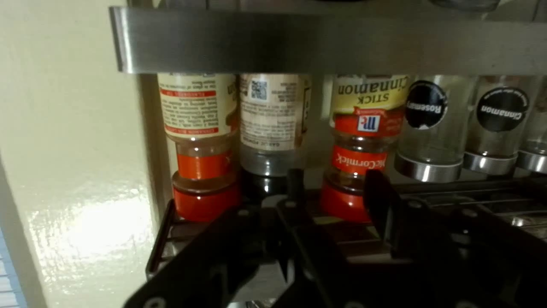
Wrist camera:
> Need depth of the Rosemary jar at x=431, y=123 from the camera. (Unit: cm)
19.9 cm.
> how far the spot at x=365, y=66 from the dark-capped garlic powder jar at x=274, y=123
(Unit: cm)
6.1 cm.
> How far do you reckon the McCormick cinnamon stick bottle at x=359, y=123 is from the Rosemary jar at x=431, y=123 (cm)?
5.5 cm.
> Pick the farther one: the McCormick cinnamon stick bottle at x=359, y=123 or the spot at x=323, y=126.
The spot at x=323, y=126.
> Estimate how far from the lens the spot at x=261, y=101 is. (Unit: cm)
17.6 cm.
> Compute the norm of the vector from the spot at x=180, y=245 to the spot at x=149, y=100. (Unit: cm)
9.4 cm.
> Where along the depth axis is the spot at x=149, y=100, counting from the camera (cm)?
19.8 cm.
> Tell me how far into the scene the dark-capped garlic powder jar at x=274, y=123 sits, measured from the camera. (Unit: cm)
17.9 cm.
